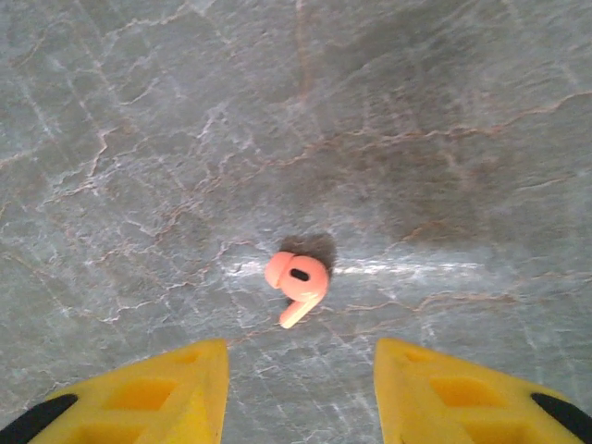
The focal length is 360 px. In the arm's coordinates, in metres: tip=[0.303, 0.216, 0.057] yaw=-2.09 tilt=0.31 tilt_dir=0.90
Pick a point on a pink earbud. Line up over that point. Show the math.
Pink earbud: at (296, 279)
Where the gripper would land: (329, 288)
Offset right in the image: about -0.011 m
Offset up in the image: about 0.004 m
Image right, in the arm's axes = (cos(yaw), sin(yaw)) = (cos(-2.09), sin(-2.09)) = (-0.496, -0.868)
Image up, in the arm's axes = (-sin(yaw), cos(yaw)) = (0.868, -0.496)
Move = offset right * image right + offset up * image up = -0.011 * (-0.496, -0.868) + 0.004 * (0.868, -0.496) = (0.009, 0.008) m
Goal = tip + move = (0.303, 0.216) + (0.009, 0.008) = (0.312, 0.224) m
Distance to move = sqrt(0.009^2 + 0.008^2) = 0.012 m
Lined up before moving (within 0.02 m)? 0.012 < 0.02, so yes
